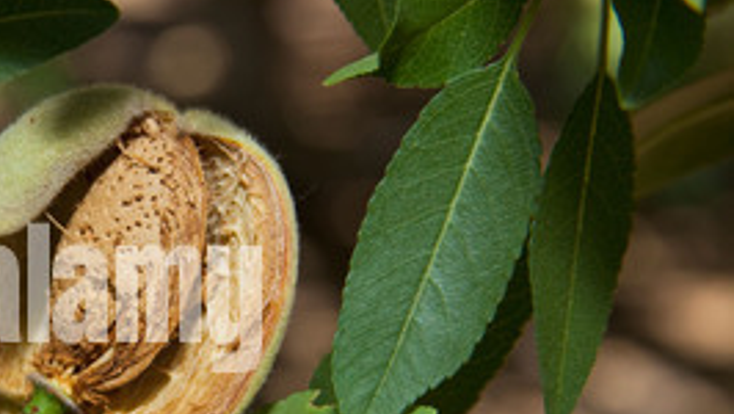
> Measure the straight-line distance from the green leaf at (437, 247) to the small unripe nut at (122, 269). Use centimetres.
4.1cm
